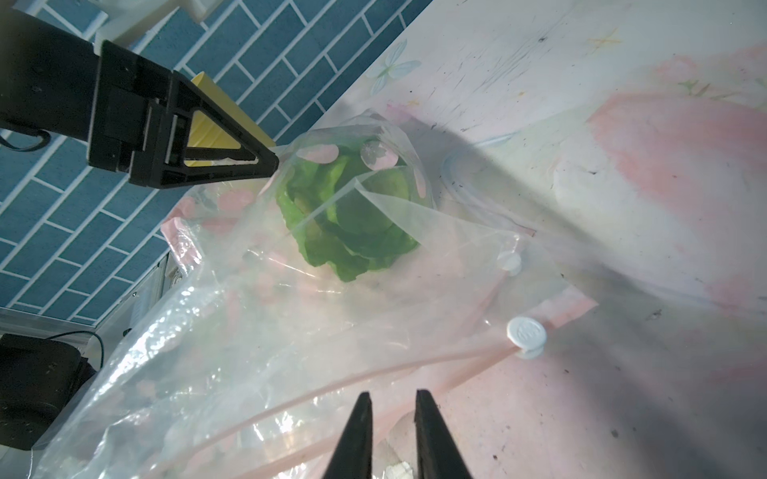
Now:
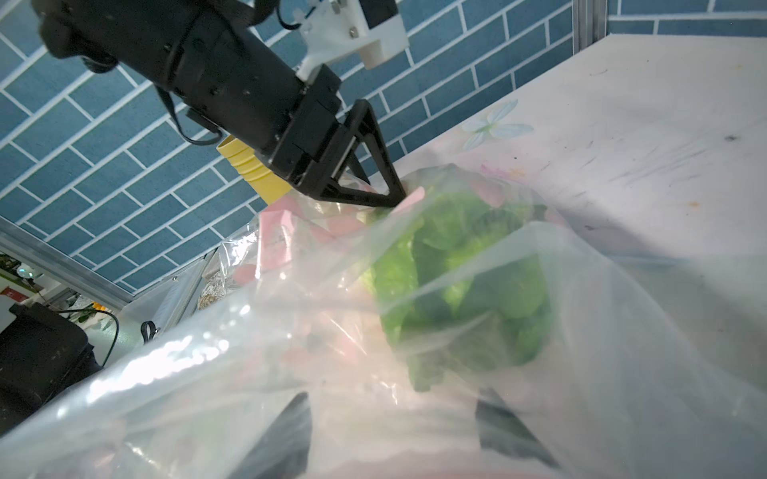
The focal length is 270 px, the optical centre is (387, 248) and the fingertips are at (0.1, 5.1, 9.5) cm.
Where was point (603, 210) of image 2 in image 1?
[471, 114]
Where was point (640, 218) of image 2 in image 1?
[492, 112]
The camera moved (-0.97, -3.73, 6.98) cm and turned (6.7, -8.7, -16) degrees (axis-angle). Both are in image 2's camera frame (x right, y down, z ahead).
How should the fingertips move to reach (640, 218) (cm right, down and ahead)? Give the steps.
Same point in image 1: (492, 112)
Lens distortion: small
Without the rotation = (492, 112) rotated by (-6.7, 8.7, 16) degrees = (567, 180)
Disparity in x = 567 − 640 = -73 px
Pixels from centre = 567 − 387 = 180 px
Depth = (focal length × move right − pixels from centre × move ahead) / disparity = (270 × (-0.97) − 180 × 6.98) / (-73) = (-261.9 − 1256.4) / (-73) = -1518.3 / (-73) = 20.8 cm
Right of the camera ≈ 19.6 cm
Down from the camera ≈ -2.2 cm
Offset = (right, down, depth) − fingertips = (19.6, -2.2, 20.8) − (0.1, 5.1, 9.5) = (19.5, -7.3, 11.3) cm
Between the fingers? no
